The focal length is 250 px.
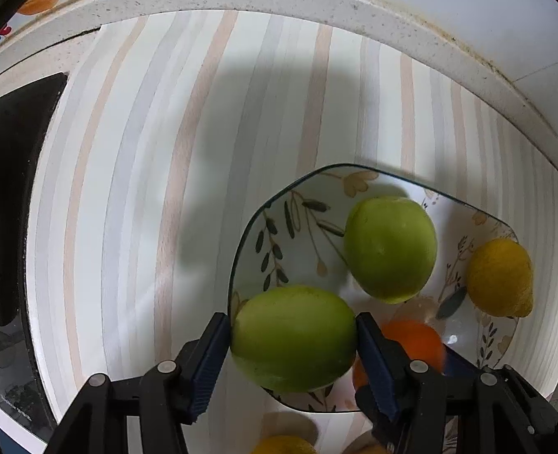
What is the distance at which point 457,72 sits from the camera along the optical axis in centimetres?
17.5

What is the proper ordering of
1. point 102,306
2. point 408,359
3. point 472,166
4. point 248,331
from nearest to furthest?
point 408,359, point 248,331, point 102,306, point 472,166

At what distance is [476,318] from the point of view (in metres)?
0.172

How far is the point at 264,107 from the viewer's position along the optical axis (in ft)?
0.530

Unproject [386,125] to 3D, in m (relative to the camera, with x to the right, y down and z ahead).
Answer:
(0.082, -0.081, 0.173)

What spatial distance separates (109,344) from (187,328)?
0.069 meters

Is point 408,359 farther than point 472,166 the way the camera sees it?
No

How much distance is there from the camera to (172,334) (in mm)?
149

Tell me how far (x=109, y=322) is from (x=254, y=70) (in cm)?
20.9

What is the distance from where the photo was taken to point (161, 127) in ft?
0.500

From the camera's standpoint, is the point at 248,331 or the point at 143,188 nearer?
the point at 248,331

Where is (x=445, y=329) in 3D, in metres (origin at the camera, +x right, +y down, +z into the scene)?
(0.140, 0.084, 0.167)

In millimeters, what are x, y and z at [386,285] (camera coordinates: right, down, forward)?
(54, 29, 118)

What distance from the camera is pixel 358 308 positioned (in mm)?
158

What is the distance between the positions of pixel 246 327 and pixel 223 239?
0.068 meters

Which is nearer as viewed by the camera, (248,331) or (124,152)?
(248,331)

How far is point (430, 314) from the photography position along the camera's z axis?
0.543ft

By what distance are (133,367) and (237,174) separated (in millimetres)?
159

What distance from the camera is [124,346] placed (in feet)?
0.471

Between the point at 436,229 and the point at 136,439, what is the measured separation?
31.1cm

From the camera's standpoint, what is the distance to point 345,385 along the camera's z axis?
14.6 cm

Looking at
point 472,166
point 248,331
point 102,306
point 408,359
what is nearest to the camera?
point 408,359

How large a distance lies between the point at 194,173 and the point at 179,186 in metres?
0.013
